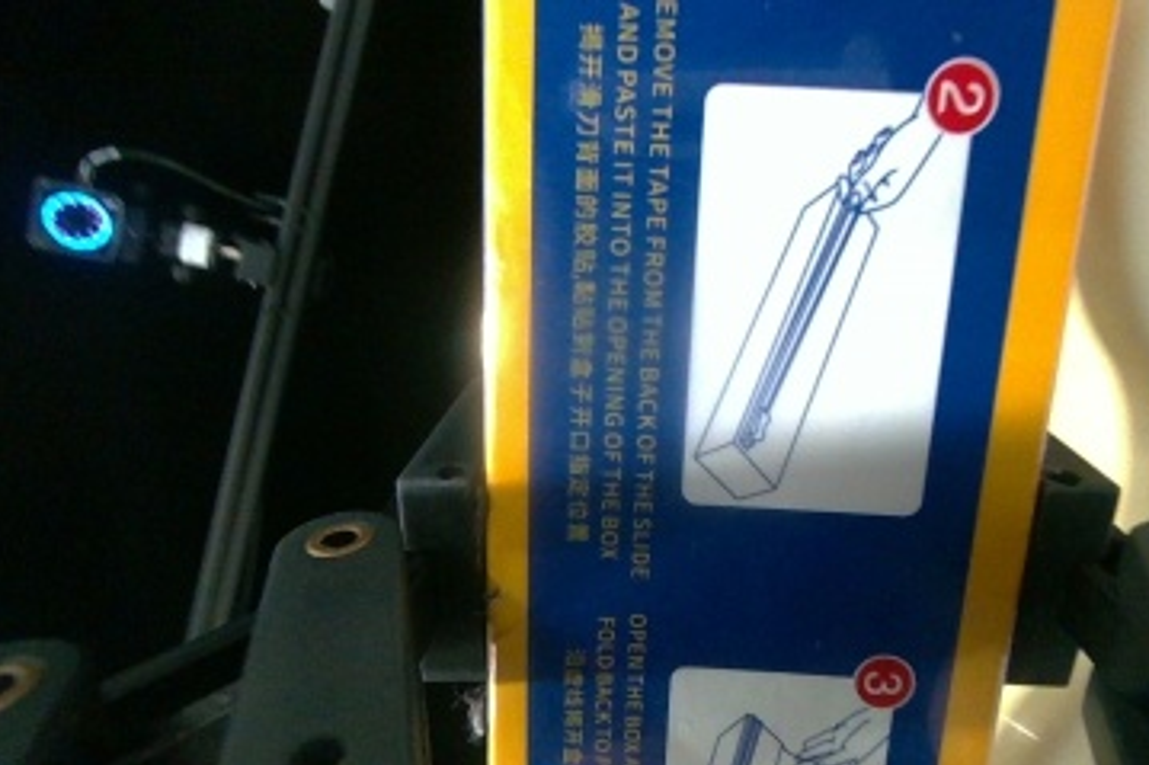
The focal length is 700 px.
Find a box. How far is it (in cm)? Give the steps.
Pixel: (785, 171)
Opposite edges: (488, 384), (1051, 384)
Apparent size = 1051 − 488 = 563 px
Physical size ≈ 5.6 cm
Distance from the camera = focal length × physical size / apparent size = 700 × 5.6 / 563 = 7.0 cm
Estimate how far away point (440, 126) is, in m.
0.781
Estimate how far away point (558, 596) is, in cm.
7.5
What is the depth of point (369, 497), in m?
0.806
